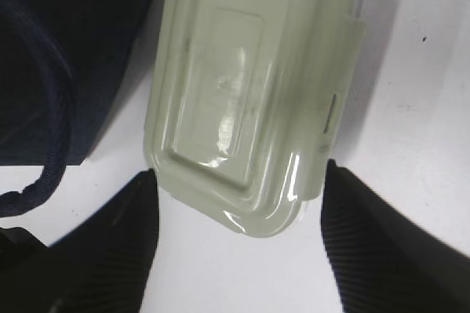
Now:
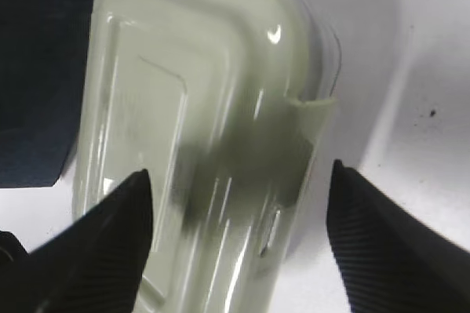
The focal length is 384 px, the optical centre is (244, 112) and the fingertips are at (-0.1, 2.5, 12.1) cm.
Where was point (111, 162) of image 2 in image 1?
[193, 92]
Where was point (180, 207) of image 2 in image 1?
[258, 112]
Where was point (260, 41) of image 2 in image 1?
out of view
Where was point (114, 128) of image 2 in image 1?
[195, 64]
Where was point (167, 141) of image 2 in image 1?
[247, 64]
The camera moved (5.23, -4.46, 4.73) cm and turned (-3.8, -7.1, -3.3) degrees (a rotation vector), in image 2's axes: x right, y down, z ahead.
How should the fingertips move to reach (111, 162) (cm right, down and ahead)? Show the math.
Same point in image 1: (193, 92)
Lens distortion: small
Without the rotation = (193, 92) rotated by (3.8, 7.1, 3.3) degrees = (243, 65)
Parallax in x = 243 − 111 = 132 px
Pixels from centre = 243 − 244 = -1 px
Depth = (focal length × move right − pixels from centre × move ahead) / parallax = (384 × 5.23 − (-1) × 4.73) / 132 = (2008.32 − (-4.73)) / 132 = 2013.05 / 132 = 15.3 cm
Right of the camera = (x − centre x) × depth / focal length = (111 − 244) × 15.3 / 384 = -5.3 cm
Down from the camera = (y − centre y) × depth / focal length = (162 − 112) × 15.3 / 384 = 2.0 cm
From the fingertips = (right, down, depth) − fingertips = (-5.3, 2.0, 15.3) − (-0.1, 2.5, 12.1) = (-5.2, -0.5, 3.2) cm
Between the fingers? no
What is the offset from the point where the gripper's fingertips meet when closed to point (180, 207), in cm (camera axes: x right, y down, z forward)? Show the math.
Same point in image 1: (258, 112)
Lens distortion: small
Without the rotation = (258, 112) rotated by (3.8, 7.1, 3.3) degrees = (307, 89)
Parallax in x = 307 − 180 = 127 px
Pixels from centre = 307 − 244 = 63 px
Depth = (focal length × move right − pixels from centre × move ahead) / parallax = (384 × 5.23 − 63 × 4.73) / 127 = (2008.32 − 297.99) / 127 = 1710.33 / 127 = 13.5 cm
Right of the camera = (x − centre x) × depth / focal length = (180 − 244) × 13.5 / 384 = -2.2 cm
Down from the camera = (y − centre y) × depth / focal length = (207 − 112) × 13.5 / 384 = 3.3 cm
From the fingertips = (right, down, depth) − fingertips = (-2.2, 3.3, 13.5) − (-0.1, 2.5, 12.1) = (-2.1, 0.8, 1.4) cm
Between the fingers? maybe
